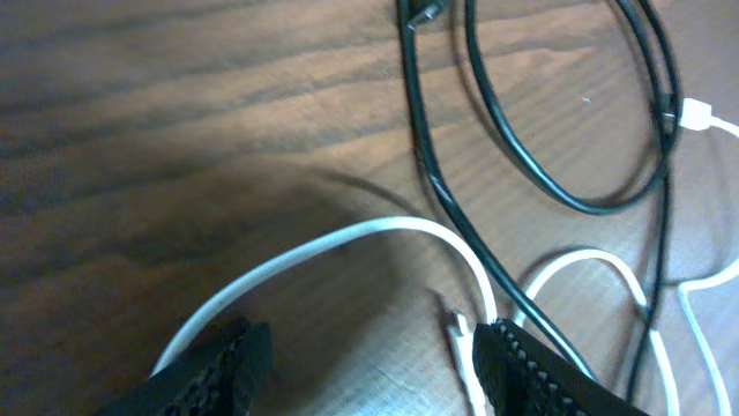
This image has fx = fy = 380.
<question>Next, the distance between the surface at (x=701, y=153) and the surface at (x=652, y=331).</question>
<answer>~4.7 in</answer>
<question>Next, the distance between the surface at (x=318, y=251) and the surface at (x=187, y=185).</question>
<answer>~1.5 in</answer>
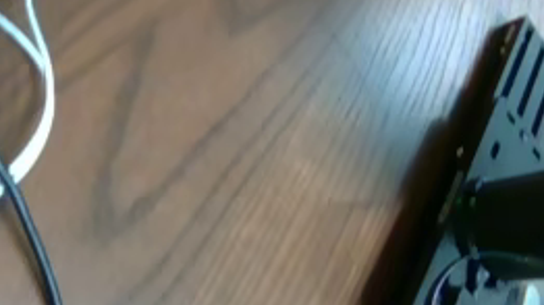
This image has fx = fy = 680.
<question>Next, the distance between the surface at (x=283, y=303) and the surface at (x=52, y=158).</question>
<answer>~5.6 in</answer>
<question>Next, the distance between the surface at (x=434, y=164) and the surface at (x=219, y=7).</question>
<answer>~7.4 in</answer>
